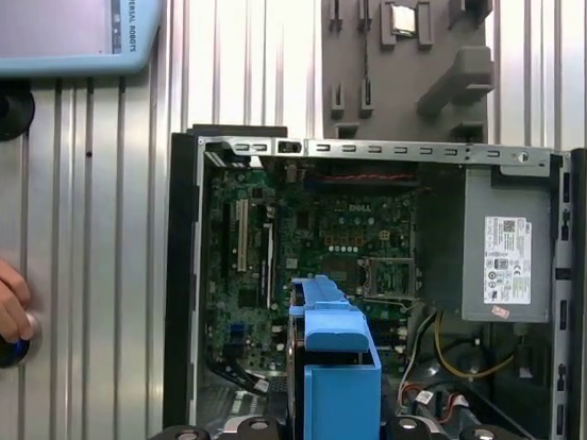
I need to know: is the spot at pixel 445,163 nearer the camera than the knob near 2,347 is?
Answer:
Yes.
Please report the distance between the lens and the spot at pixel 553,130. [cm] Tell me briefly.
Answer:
The depth of the spot at pixel 553,130 is 54.0 centimetres.
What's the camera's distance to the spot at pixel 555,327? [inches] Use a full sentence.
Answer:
The estimated depth of the spot at pixel 555,327 from the camera is 14.2 inches.
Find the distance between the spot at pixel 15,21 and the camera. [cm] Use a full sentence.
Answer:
The spot at pixel 15,21 has a depth from the camera of 51.2 centimetres.
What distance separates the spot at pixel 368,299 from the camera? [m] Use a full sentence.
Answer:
The camera is separated from the spot at pixel 368,299 by 0.505 metres.
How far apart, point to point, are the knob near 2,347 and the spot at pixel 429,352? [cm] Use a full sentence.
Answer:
A string stretched from the knob near 2,347 to the spot at pixel 429,352 would measure 50.4 centimetres.
